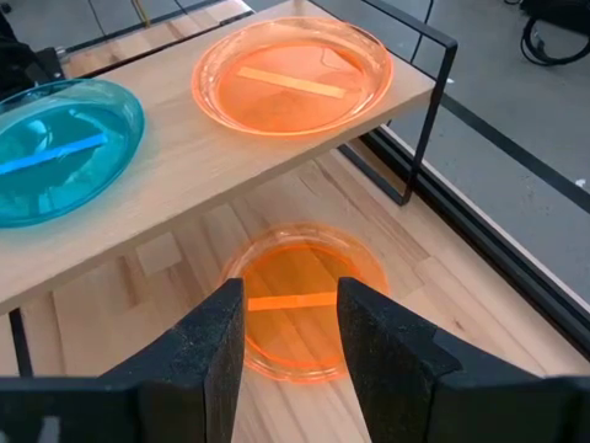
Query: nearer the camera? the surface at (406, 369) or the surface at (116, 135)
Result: It's the surface at (406, 369).
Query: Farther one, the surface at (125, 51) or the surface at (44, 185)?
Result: That would be the surface at (125, 51).
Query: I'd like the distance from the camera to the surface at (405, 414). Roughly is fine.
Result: The surface at (405, 414) sits about 72 millimeters away.
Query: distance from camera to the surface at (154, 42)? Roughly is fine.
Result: Close to 639 millimeters.
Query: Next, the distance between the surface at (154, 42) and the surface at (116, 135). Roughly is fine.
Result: Looks like 417 millimeters.
